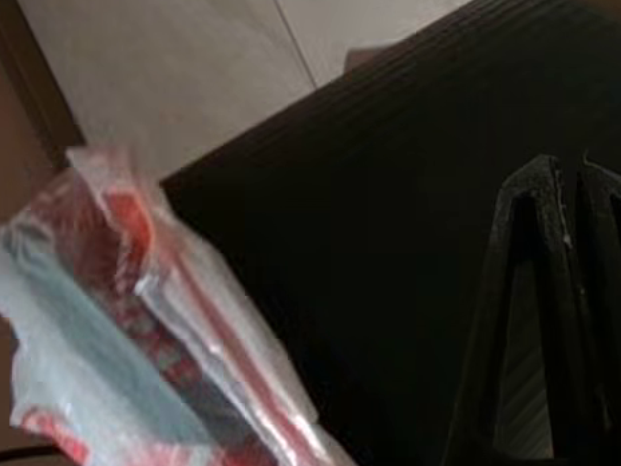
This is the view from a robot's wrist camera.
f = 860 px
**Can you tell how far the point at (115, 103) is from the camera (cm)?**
The point at (115, 103) sits about 86.0 centimetres away.

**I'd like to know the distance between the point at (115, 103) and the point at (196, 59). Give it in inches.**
About 5.1 inches apart.

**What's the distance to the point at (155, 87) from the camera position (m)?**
Looks like 0.811 metres.

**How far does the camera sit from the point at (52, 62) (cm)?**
It's 90.1 centimetres away.

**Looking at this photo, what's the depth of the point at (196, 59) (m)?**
I'd say 0.763 metres.

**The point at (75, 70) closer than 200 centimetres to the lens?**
yes

